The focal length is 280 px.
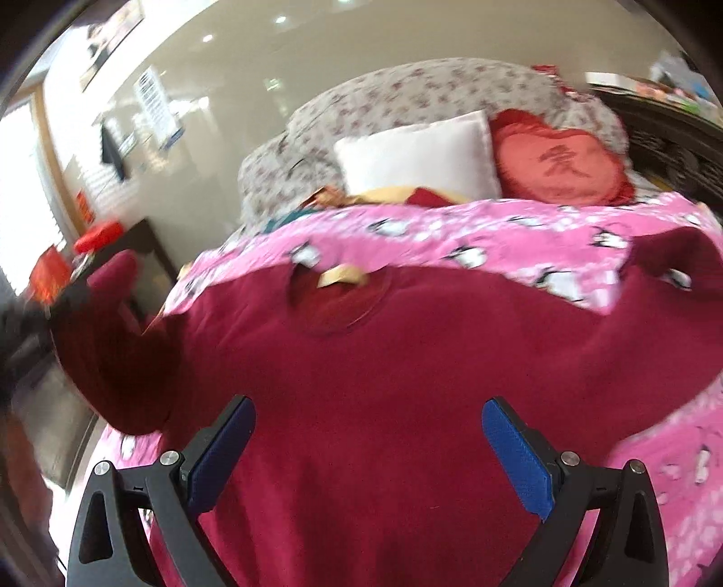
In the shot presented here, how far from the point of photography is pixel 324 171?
725 mm

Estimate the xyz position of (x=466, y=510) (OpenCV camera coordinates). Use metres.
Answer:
(0.059, 0.109, 0.124)

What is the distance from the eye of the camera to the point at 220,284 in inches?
11.48

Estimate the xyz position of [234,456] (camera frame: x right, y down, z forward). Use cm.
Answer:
(-4.7, 4.9, 8.4)

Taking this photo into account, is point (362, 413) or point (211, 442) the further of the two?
point (362, 413)

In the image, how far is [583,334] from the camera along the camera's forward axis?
0.523ft

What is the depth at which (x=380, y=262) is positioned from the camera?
1.041 feet

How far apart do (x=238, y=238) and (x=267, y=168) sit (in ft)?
0.826

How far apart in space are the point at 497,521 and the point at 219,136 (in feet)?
4.732

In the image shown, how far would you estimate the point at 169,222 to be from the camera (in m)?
1.268

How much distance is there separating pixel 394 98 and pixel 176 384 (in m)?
0.824

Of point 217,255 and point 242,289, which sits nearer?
point 242,289

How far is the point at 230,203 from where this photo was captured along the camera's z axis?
1.167 metres

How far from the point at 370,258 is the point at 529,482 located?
287 millimetres

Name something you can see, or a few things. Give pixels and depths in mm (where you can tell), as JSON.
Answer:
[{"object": "white pillow", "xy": [420, 158], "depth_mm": 569}, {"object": "pink penguin-print bedspread", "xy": [452, 235], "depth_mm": 330}, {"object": "dark headboard", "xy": [669, 140]}, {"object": "red heart cushion", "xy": [560, 165], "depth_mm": 471}, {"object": "grey floral quilt", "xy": [406, 90], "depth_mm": 577}, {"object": "dark red sweater", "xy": [384, 361], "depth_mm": 198}]

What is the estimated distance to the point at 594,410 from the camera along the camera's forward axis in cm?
11.3

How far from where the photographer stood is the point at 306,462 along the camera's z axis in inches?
6.95

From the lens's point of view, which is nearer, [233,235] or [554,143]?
[554,143]
